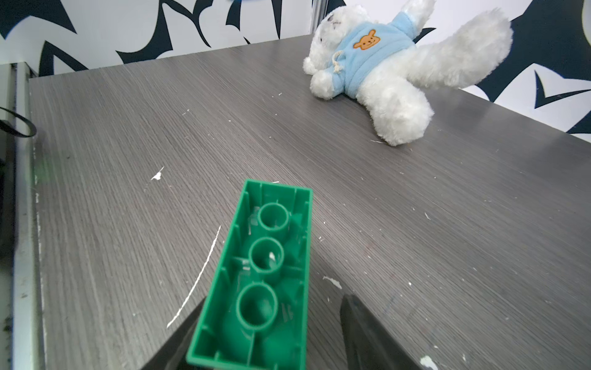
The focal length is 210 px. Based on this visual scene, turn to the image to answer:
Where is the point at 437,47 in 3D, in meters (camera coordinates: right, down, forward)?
(0.209, -0.178, 0.283)

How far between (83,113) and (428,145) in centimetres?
49.6

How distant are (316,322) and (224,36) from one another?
0.64 metres

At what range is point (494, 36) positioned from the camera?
236 mm

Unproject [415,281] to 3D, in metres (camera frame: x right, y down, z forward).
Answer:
(0.110, 0.074, 0.174)

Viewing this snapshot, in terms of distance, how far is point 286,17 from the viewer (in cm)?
62.4

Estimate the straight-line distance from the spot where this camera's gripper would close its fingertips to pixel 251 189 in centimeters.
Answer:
5.2

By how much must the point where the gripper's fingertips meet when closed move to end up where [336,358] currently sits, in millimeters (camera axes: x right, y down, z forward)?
(34, 55, 41)

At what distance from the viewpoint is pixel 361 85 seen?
13.30 inches

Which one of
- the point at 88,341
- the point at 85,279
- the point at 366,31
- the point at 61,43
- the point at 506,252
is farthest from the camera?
the point at 61,43

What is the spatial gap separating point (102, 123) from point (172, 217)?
193mm

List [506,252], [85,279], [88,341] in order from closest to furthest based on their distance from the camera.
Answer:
[88,341]
[85,279]
[506,252]

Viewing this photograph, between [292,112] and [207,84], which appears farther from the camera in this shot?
[207,84]

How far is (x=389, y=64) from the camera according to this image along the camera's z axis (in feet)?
1.04

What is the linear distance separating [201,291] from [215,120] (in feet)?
0.73

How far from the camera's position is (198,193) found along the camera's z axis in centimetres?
21.5

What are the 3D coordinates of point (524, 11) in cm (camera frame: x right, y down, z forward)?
(44.1, -29.9, 38.1)

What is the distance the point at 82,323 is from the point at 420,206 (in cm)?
30.5

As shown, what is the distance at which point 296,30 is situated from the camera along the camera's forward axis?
66.7cm

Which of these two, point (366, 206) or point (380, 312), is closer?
point (380, 312)

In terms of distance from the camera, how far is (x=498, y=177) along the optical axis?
0.27 meters

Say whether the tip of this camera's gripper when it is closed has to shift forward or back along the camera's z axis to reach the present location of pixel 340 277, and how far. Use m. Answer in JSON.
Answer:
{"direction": "forward", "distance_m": 0.075}

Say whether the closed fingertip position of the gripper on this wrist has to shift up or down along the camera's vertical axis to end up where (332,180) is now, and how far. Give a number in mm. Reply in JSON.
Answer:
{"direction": "up", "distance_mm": 58}

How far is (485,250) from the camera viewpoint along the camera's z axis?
0.653 feet

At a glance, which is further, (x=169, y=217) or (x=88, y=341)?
(x=169, y=217)

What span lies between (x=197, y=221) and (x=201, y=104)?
0.21 meters

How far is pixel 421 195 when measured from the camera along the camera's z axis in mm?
239
